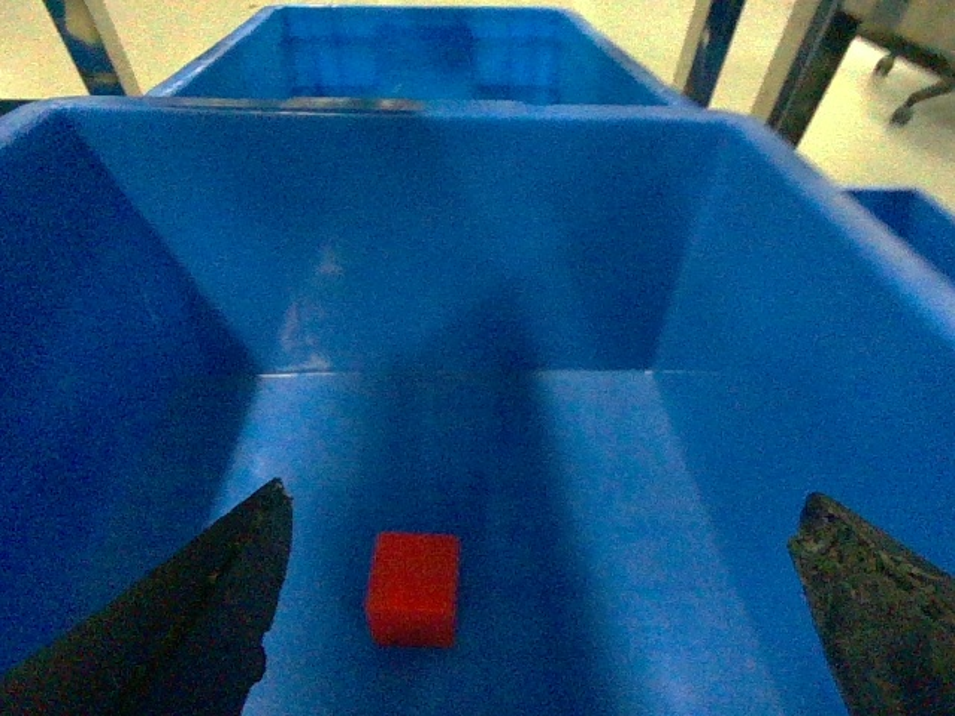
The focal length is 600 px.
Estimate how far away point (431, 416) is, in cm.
37.2
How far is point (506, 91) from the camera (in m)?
0.689
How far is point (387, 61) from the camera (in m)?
0.664
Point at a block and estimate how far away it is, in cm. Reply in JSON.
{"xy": [414, 586], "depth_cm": 24.8}
